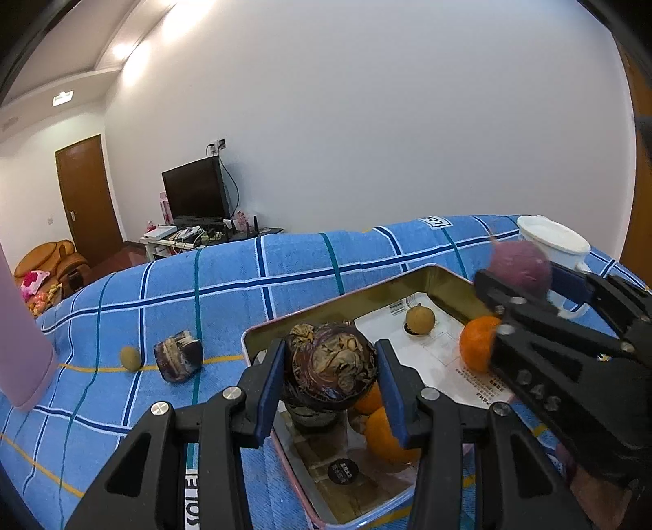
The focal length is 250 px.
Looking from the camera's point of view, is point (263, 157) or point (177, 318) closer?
point (177, 318)

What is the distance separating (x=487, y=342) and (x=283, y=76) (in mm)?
1493

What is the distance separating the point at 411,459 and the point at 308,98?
4.613 ft

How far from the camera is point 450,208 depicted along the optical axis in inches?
40.01

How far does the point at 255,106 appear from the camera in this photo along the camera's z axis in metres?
1.18

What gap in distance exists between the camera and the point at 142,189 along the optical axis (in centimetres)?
221.9

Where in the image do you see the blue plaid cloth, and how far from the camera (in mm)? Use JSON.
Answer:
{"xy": [285, 268], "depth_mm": 263}

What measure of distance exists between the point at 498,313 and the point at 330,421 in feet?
0.38

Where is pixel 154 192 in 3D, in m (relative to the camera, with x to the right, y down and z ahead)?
(-1.869, -0.952, 2.096)

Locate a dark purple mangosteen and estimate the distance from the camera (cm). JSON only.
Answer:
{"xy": [330, 369], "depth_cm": 9.4}

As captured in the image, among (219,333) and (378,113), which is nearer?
(219,333)

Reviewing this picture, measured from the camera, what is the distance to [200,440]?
52 millimetres

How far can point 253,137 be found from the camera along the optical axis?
1.30 metres

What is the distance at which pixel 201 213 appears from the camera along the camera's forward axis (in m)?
1.65

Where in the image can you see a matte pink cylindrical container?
[24,334]

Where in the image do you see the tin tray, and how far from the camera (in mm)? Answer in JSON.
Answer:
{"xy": [326, 314], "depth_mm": 209}

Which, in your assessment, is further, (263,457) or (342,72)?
(342,72)

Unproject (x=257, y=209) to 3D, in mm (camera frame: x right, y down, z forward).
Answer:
(-466, -468, 1552)

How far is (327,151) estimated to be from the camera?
3.791ft

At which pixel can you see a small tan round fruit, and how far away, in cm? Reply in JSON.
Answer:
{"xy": [130, 358], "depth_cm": 18.8}

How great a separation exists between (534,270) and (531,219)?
7.34 inches

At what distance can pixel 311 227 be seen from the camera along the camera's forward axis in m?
1.44
